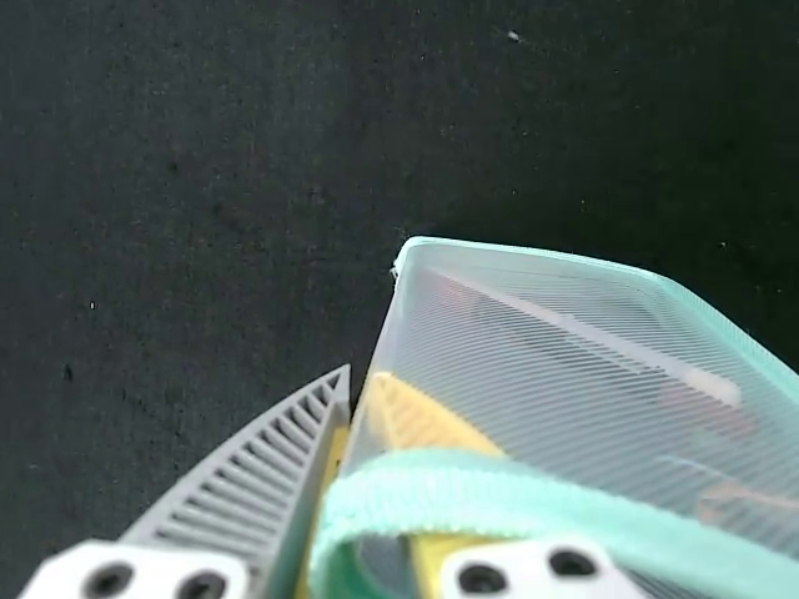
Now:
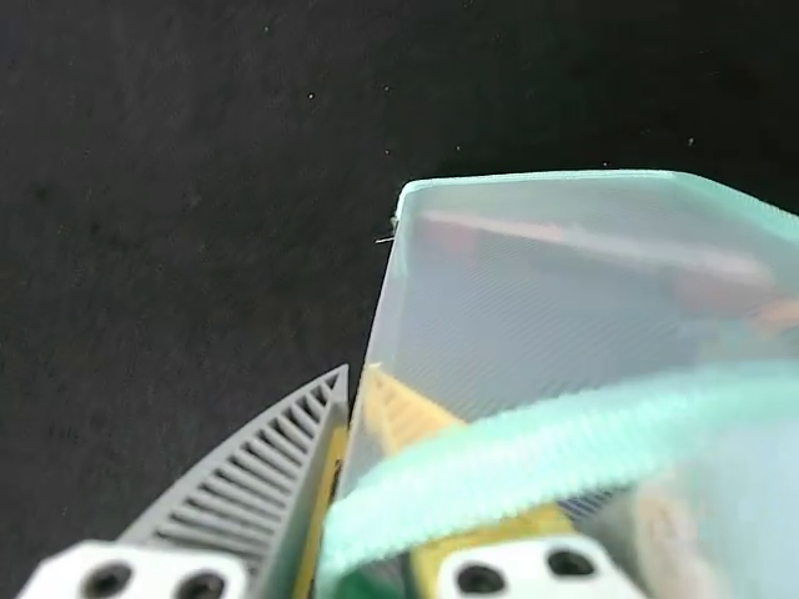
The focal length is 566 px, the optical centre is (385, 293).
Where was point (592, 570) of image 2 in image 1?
on the gripper
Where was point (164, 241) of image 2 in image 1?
[273, 226]
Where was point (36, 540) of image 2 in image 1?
[58, 512]
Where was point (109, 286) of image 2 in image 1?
[205, 261]
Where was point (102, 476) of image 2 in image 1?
[148, 455]
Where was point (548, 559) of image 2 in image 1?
on the gripper
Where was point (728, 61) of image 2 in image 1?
out of view
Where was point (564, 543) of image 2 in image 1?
on the gripper
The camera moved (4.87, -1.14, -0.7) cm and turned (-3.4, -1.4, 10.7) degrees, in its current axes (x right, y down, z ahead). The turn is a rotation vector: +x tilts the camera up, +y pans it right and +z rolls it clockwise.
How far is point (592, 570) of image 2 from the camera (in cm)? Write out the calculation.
In image 1: it moves with the camera, so can't triangulate
Estimated depth: about 7.2 cm
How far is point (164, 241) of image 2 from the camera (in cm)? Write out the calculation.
In image 1: (273, 226)
Lens distortion: small
Without the rotation = (273, 226) rotated by (3.4, 1.4, -10.7) degrees = (273, 213)
Disparity in x = 273 - 164 = 109 px
Pixels from centre = 273 - 385 = -112 px
Depth = (focal length * move right - pixels from centre * move ahead) / disparity = (566 * 4.87 - (-112) * (-0.7)) / 109 = (2756.42 - 78.4) / 109 = 2678.02 / 109 = 24.6 cm
